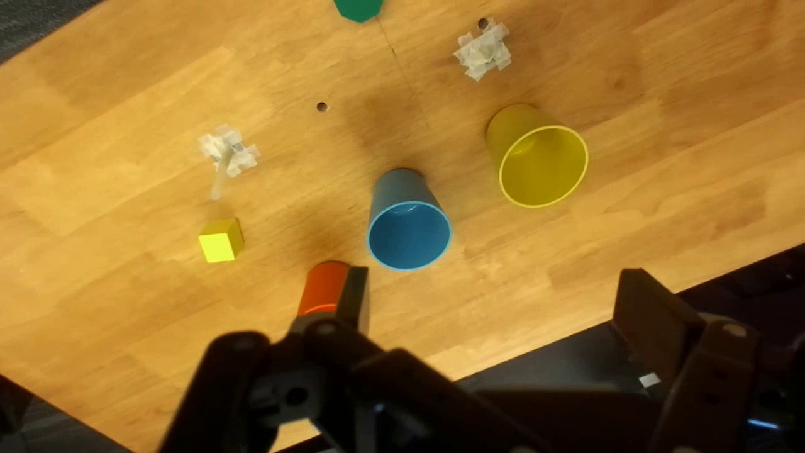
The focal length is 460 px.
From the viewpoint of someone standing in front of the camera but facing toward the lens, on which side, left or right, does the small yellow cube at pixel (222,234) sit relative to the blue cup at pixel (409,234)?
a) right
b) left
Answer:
a)
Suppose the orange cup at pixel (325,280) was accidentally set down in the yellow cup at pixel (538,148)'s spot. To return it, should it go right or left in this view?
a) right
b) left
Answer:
b)
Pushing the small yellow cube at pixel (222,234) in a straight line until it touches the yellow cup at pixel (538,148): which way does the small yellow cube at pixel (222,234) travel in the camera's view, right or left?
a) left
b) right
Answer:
b)
